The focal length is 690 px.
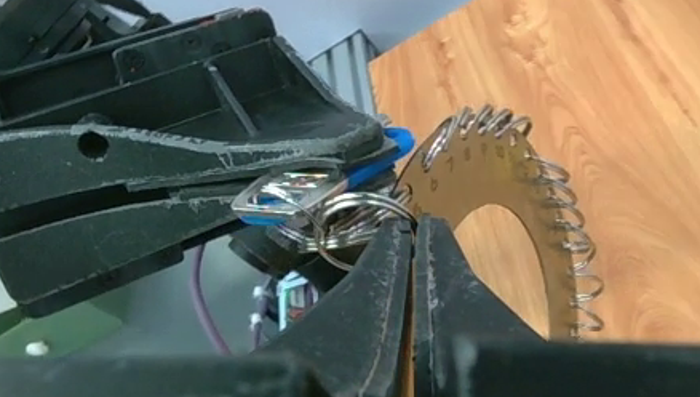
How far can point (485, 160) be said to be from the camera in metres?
0.171

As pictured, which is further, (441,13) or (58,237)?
(441,13)

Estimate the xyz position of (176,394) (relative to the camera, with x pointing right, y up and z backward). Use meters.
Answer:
(-0.008, -0.009, -0.035)

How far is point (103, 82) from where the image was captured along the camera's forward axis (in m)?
0.224

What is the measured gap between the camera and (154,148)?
18.3 cm

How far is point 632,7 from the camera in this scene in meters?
0.565

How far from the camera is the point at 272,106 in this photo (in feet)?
0.666

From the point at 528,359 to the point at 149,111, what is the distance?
0.195 m

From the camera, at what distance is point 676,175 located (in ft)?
1.520

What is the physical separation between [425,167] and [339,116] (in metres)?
0.028

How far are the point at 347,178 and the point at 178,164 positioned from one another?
0.162ft

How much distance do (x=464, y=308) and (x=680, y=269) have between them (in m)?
0.395

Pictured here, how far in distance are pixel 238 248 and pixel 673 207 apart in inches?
12.01

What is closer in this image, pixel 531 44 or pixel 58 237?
pixel 58 237

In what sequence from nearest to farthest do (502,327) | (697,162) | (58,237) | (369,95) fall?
(502,327) → (58,237) → (697,162) → (369,95)

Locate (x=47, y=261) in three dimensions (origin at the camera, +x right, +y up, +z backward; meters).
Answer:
(-0.086, -0.018, -0.206)

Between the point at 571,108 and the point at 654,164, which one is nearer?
the point at 654,164

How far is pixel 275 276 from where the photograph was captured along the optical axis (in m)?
0.514

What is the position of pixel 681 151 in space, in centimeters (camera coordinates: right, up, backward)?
(23.8, 3.3, -47.0)

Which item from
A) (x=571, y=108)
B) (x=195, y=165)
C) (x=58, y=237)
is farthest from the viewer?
(x=571, y=108)

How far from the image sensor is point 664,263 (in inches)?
17.35

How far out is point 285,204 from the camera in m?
0.160

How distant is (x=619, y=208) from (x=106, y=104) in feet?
1.252
